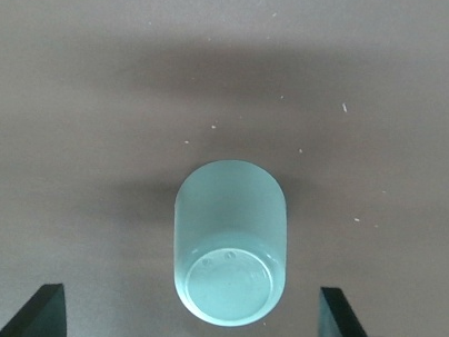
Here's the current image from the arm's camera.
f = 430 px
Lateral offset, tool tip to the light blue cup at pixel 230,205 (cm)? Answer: right 1.5 cm
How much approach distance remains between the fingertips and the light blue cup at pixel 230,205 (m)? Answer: 0.075 m
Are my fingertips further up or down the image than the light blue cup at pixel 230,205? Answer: down
